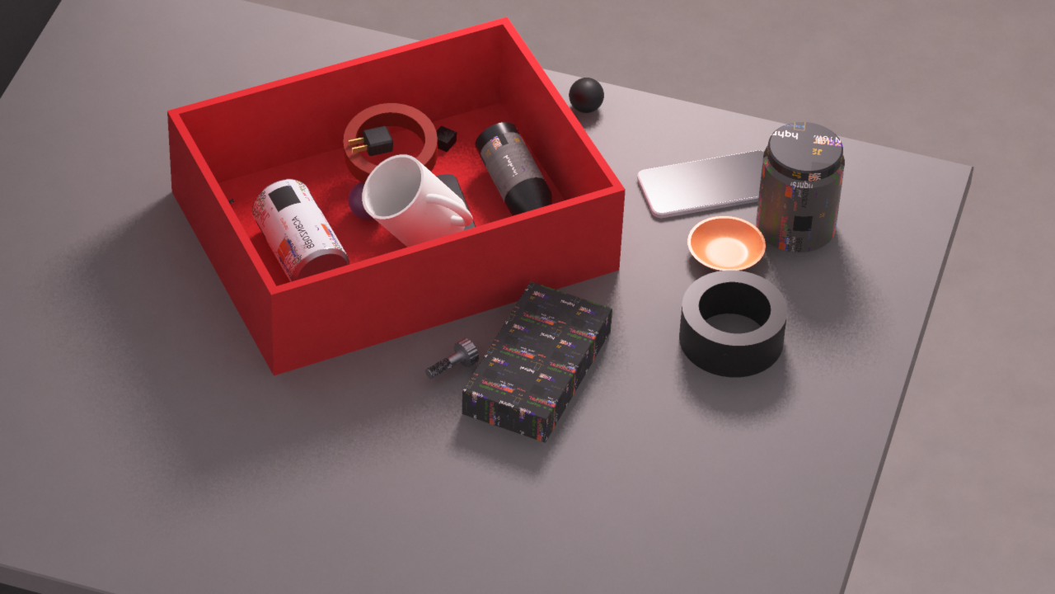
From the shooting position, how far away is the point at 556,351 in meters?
3.513

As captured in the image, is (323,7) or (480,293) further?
(323,7)

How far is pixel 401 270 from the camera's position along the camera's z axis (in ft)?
11.483

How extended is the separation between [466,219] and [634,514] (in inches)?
15.05

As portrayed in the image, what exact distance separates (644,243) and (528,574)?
48.6cm

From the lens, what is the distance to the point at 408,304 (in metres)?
3.541

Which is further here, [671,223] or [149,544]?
[671,223]

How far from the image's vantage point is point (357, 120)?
3687mm

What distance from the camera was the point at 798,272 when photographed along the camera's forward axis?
12.001ft

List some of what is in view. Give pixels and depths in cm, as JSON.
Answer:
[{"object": "plug", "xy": [374, 141], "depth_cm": 365.4}, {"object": "mug", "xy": [413, 201], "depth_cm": 355.6}]

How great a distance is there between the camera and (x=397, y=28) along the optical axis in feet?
17.582

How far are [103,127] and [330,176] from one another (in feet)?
0.874

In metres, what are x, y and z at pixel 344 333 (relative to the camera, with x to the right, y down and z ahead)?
(-0.191, 0.038, 3.528)

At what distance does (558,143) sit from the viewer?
12.100ft

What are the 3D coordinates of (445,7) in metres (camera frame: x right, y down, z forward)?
(-0.131, -0.460, 5.398)

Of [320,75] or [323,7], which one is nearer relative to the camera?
[320,75]

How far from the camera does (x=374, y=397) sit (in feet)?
11.512

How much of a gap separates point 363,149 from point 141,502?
49.6 cm
